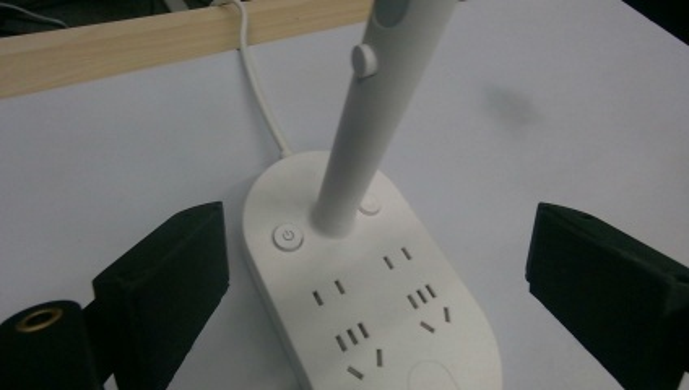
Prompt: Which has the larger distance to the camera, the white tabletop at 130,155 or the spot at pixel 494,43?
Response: The spot at pixel 494,43

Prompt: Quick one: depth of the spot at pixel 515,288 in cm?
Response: About 24.2 centimeters

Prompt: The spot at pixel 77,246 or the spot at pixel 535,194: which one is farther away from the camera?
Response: The spot at pixel 535,194

